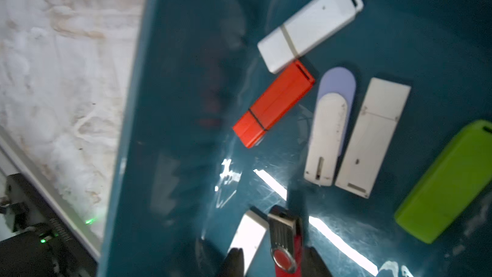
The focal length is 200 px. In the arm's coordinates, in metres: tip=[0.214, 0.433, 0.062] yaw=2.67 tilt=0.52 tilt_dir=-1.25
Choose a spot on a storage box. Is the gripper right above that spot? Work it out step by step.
Storage box: at (175, 118)
Going straight down, the gripper lands at: (289, 233)
Error right in the picture ≈ -0.051 m
Error up in the picture ≈ 0.060 m
Picture right, in the arm's axes = (cos(yaw), sin(yaw)) = (cos(2.67), sin(2.67)) = (-0.891, 0.454)
Picture up, in the arm's axes = (-sin(yaw), cos(yaw)) = (-0.454, -0.891)
Move = error right * picture right + error up * picture up = -0.051 * (-0.891, 0.454) + 0.060 * (-0.454, -0.891) = (0.018, -0.077) m
New position = tip + move = (0.214, 0.433) + (0.018, -0.077) = (0.232, 0.356) m
Length of the move = sqrt(0.018^2 + (-0.077)^2) = 0.079 m
Lined up (within 0.02 m)? 0.079 >= 0.02, so no
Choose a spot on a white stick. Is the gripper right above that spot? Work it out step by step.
White stick: at (249, 237)
Going straight down, the gripper lands at: (289, 233)
Error right in the picture ≈ -0.032 m
Error up in the picture ≈ -0.015 m
Picture right, in the arm's axes = (cos(yaw), sin(yaw)) = (cos(2.67), sin(2.67)) = (-0.891, 0.454)
Picture up, in the arm's axes = (-sin(yaw), cos(yaw)) = (-0.454, -0.891)
Move = error right * picture right + error up * picture up = -0.032 * (-0.891, 0.454) + (-0.015) * (-0.454, -0.891) = (0.035, -0.001) m
New position = tip + move = (0.214, 0.433) + (0.035, -0.001) = (0.249, 0.432) m
Length of the move = sqrt(0.035^2 + (-0.001)^2) = 0.035 m
Lined up (within 0.02 m)? 0.035 >= 0.02, so no
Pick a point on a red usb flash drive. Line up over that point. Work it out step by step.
Red usb flash drive: at (284, 244)
Going straight down, the gripper lands at: (289, 233)
Error right in the picture ≈ -0.004 m
Error up in the picture ≈ -0.009 m
Picture right, in the arm's axes = (cos(yaw), sin(yaw)) = (cos(2.67), sin(2.67)) = (-0.891, 0.454)
Picture up, in the arm's axes = (-sin(yaw), cos(yaw)) = (-0.454, -0.891)
Move = error right * picture right + error up * picture up = -0.004 * (-0.891, 0.454) + (-0.009) * (-0.454, -0.891) = (0.008, 0.006) m
New position = tip + move = (0.214, 0.433) + (0.008, 0.006) = (0.222, 0.439) m
Length of the move = sqrt(0.008^2 + 0.006^2) = 0.010 m
Lined up already (within 0.02 m)? 0.010 < 0.02, so yes
